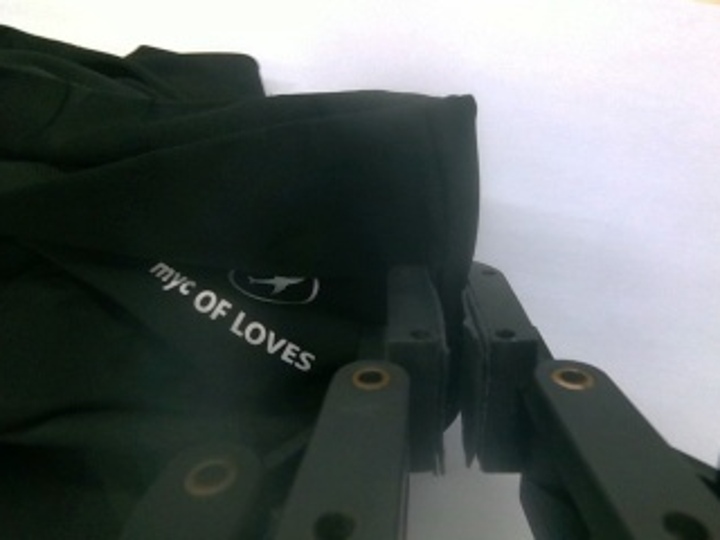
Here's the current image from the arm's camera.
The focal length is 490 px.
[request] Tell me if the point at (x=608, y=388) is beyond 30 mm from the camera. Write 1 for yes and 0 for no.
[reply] 1
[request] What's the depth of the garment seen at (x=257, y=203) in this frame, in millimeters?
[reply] 146 mm.
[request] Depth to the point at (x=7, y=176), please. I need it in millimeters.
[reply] 182 mm.
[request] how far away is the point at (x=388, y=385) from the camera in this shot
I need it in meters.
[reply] 0.071 m.
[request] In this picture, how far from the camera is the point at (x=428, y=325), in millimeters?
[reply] 82 mm.
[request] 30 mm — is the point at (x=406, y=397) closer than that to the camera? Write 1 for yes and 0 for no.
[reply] 0
